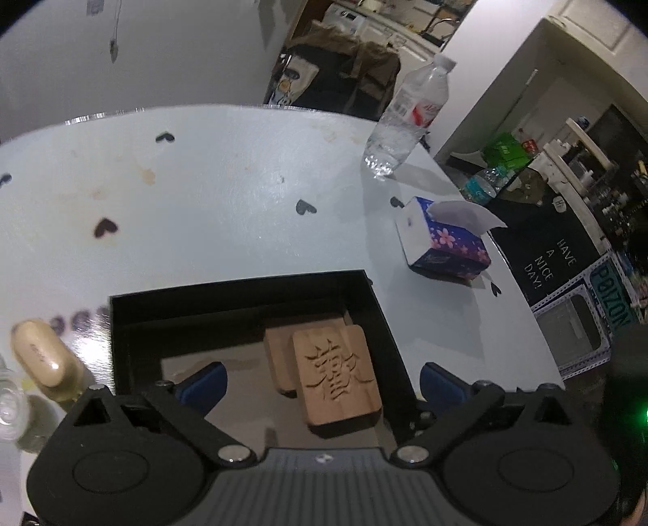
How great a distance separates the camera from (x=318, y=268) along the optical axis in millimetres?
321

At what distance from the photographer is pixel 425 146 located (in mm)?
1617

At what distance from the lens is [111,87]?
619 mm

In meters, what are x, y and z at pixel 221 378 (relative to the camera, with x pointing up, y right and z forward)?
(-0.039, -0.047, 0.131)

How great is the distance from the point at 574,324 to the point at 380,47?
1450 mm

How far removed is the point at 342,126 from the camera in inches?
19.97

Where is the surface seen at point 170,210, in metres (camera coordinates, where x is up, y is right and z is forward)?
(0.091, -0.165, 0.286)

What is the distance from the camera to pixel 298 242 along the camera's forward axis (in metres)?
0.33

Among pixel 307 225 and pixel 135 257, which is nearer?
pixel 135 257

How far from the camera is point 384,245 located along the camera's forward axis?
0.38 m

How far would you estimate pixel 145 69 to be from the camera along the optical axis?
2.096 ft

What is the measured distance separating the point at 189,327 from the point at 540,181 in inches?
64.21

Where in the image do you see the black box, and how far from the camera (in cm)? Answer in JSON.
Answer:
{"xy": [226, 291], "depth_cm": 20.7}

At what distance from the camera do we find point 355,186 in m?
0.42

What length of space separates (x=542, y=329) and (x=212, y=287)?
5.113 ft

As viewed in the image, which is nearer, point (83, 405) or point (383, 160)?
point (83, 405)

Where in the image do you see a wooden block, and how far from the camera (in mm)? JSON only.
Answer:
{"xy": [336, 376], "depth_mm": 229}

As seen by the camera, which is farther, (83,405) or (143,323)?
(143,323)

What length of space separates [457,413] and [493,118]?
1.91 metres
